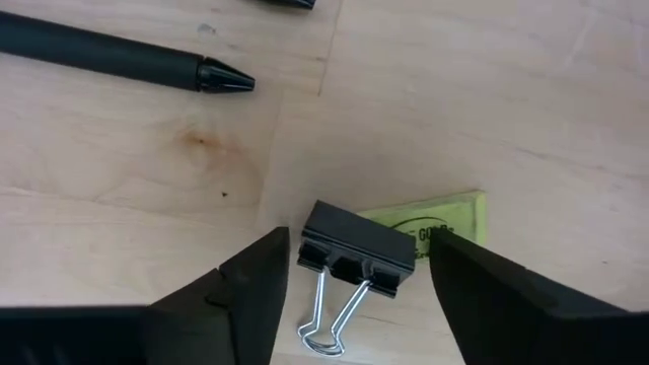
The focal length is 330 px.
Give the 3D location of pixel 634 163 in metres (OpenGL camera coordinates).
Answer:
(0.105, 0.007, -0.110)

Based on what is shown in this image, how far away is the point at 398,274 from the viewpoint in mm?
90

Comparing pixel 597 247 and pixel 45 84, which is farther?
pixel 597 247

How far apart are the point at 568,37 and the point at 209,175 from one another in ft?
0.373

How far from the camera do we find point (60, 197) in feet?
0.300

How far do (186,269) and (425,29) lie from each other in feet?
0.331

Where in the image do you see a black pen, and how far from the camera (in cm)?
(122, 59), 7.9 cm

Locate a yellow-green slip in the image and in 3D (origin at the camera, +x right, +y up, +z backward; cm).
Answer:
(465,215), at (4.6, -1.0, -10.7)

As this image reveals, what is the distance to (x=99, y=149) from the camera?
89 millimetres

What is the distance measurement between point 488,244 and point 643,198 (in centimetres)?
5.9

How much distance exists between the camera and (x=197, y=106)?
0.089 m

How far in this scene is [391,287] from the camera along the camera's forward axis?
0.310 feet

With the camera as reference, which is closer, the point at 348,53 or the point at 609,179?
the point at 348,53

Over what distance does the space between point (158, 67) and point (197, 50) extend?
0.037 feet

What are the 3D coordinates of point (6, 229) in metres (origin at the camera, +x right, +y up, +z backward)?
(-0.091, -0.013, -0.092)

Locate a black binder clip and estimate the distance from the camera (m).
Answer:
[355,251], 0.087 m

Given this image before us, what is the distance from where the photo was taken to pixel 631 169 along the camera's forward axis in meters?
0.111

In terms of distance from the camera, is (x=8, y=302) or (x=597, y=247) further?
(x=597, y=247)

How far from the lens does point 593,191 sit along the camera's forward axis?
111 millimetres

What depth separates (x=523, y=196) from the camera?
0.109 metres
